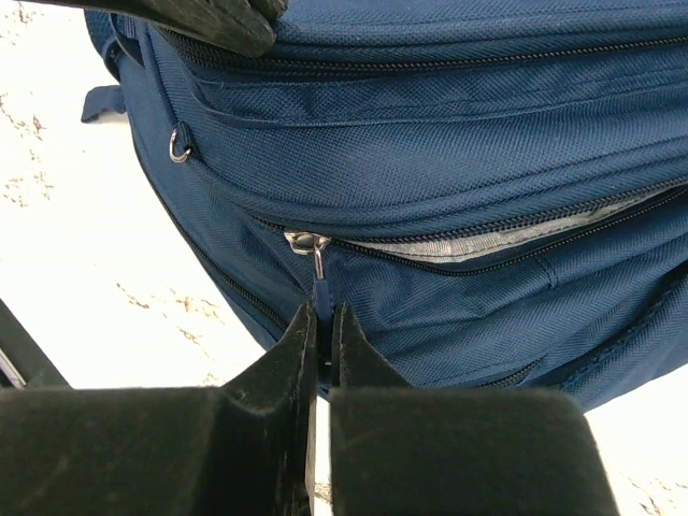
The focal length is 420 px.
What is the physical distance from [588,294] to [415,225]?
7.2 cm

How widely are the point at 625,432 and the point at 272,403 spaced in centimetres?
23.1

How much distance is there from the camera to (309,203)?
0.12 meters

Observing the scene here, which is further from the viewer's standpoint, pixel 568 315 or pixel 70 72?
pixel 70 72

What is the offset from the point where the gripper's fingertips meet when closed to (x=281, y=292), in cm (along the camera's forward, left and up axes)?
(0.8, 1.8, 0.8)

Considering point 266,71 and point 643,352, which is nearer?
point 266,71

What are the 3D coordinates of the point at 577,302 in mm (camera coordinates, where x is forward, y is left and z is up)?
(147, -81, -15)

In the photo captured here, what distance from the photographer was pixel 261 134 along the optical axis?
0.394 feet

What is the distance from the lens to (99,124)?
0.993ft

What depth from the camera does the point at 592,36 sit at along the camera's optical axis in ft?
0.36

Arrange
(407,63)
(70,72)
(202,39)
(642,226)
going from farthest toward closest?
(70,72)
(642,226)
(407,63)
(202,39)

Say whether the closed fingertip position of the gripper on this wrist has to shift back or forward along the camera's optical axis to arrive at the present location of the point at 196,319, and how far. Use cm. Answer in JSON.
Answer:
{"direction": "forward", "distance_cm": 11.7}

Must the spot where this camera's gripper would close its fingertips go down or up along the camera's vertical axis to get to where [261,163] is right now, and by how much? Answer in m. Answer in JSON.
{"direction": "up", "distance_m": 0.048}

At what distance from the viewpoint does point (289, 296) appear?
15.5 centimetres

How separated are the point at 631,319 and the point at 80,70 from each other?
383 mm

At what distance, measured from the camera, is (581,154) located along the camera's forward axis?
118mm

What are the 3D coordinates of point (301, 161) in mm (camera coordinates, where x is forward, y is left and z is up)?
(120, 13, 28)

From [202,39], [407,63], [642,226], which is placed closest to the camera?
[202,39]

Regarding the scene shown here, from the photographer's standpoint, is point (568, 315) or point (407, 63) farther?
point (568, 315)

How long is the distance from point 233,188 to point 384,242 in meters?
0.05

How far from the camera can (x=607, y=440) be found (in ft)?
0.73

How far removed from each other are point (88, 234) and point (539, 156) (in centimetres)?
28.9

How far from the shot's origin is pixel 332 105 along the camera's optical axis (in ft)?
0.38

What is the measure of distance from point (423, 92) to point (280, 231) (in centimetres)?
5.9

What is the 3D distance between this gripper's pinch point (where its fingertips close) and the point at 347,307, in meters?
0.01

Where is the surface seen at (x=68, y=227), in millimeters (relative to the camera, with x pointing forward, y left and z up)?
(292, 195, 23)

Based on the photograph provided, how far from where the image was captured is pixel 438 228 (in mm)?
125
